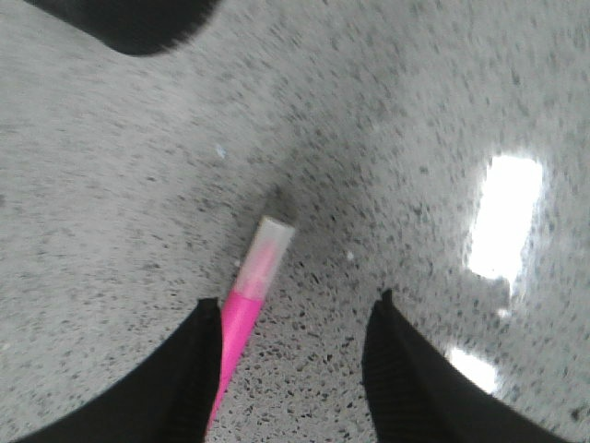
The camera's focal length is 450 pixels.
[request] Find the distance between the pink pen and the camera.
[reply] about 196mm
